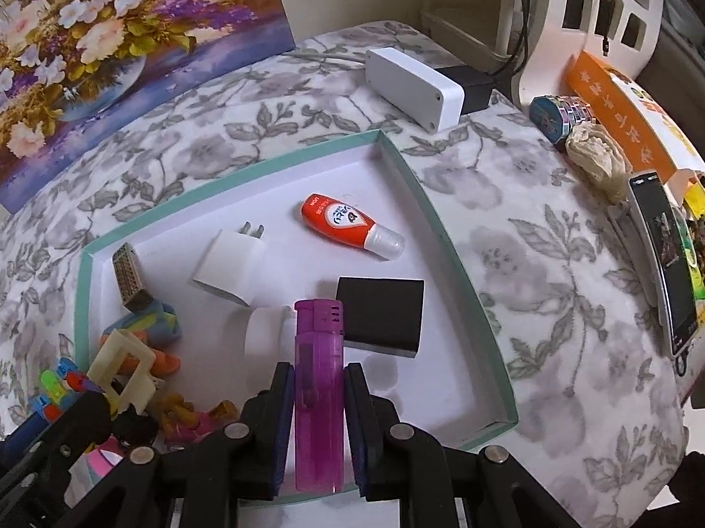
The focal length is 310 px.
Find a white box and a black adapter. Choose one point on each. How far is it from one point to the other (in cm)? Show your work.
White box: at (414, 78), depth: about 22.0 cm
Black adapter: at (381, 315), depth: about 16.7 cm
Offset in the image plane: about 20.6 cm
Depth offset = 22.0 - 16.7 = 5.3 cm
Straight-line distance = sqrt(offset in the image plane^2 + depth offset^2) = sqrt(20.6^2 + 5.3^2) = 21.3 cm
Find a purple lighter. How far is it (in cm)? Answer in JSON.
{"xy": [317, 378], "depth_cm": 11.5}
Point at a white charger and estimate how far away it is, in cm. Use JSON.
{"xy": [233, 266], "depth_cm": 19.7}
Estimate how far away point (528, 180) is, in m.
0.21
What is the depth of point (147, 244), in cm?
25.3
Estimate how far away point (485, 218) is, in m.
0.21
